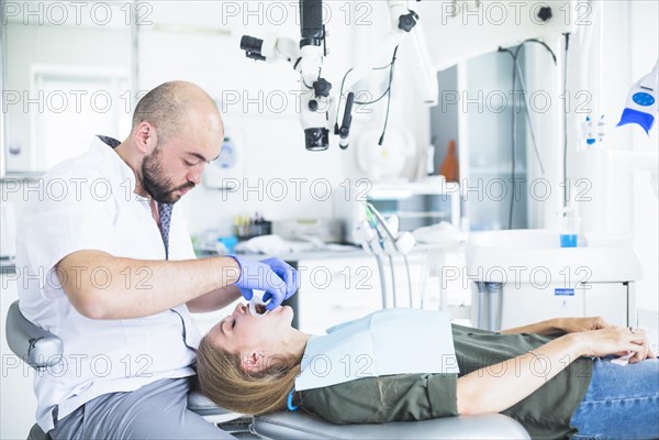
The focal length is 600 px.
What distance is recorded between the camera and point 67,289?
109cm

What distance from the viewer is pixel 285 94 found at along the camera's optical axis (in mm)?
3066

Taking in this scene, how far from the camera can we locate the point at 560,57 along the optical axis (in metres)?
2.21

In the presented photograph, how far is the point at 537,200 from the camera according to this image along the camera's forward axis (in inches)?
122

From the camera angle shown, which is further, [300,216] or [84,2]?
[300,216]

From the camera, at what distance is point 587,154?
172cm

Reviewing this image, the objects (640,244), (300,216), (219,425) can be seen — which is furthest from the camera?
(300,216)

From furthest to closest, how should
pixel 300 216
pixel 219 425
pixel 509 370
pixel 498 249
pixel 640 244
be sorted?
pixel 300 216 → pixel 640 244 → pixel 498 249 → pixel 219 425 → pixel 509 370

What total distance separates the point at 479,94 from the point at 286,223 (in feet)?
4.05

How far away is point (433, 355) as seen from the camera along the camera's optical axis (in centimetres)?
122

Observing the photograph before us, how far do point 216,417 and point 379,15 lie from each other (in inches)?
99.5

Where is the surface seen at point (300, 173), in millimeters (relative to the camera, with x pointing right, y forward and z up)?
(-153, 3133, 246)

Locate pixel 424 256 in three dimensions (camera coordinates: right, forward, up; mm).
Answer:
(420, 2633, -163)

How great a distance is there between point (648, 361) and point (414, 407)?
0.61m

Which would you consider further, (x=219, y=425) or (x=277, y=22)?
(x=277, y=22)

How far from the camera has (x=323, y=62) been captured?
1.45m

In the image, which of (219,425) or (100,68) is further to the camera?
(100,68)

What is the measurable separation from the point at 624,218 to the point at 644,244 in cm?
15

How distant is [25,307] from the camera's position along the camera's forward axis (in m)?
1.33

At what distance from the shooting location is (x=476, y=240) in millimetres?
1776

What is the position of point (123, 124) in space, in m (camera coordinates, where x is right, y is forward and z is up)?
(-0.95, 2.74, 0.44)

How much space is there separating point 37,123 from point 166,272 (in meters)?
1.86

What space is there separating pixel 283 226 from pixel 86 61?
1194 millimetres
